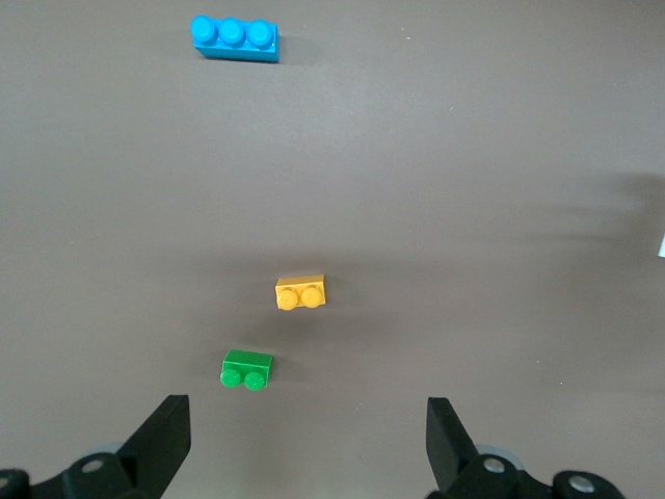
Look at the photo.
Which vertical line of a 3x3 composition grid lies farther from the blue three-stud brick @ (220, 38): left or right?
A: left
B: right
B
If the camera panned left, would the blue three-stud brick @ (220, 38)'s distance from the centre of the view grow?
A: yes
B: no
B
